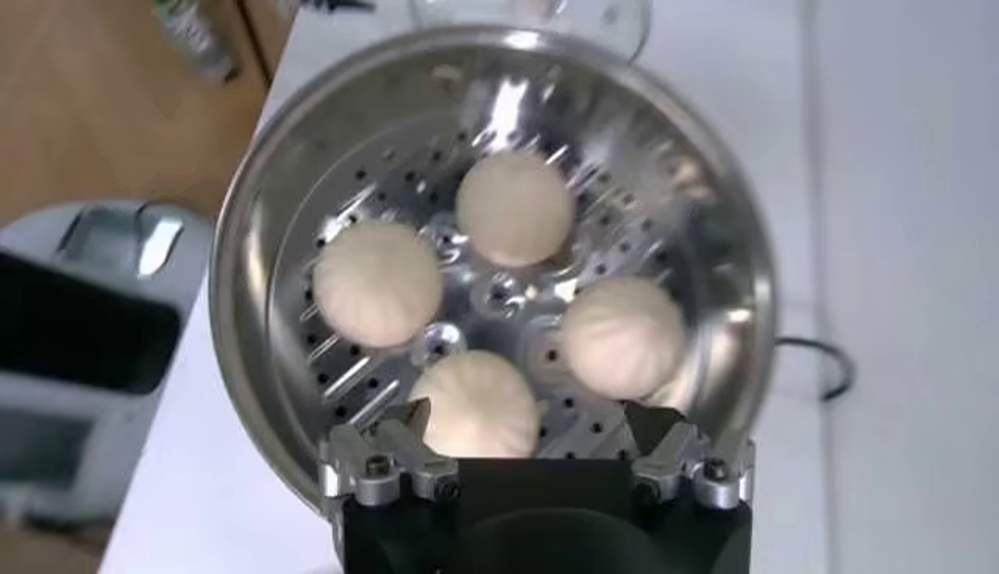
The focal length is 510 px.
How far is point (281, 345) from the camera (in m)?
0.30
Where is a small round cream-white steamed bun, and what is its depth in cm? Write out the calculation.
Position in the image: (376, 275)
Opposite edges: (333, 328), (422, 238)
Size in pixels = √((422 - 333)² + (328 - 238)²) = 127 px
Real size ≈ 7.3 cm
Distance = focal length × real size / size in pixels = 510 × 7.3 / 127 = 29.3 cm
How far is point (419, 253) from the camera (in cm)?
30.1
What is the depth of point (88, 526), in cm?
86.8
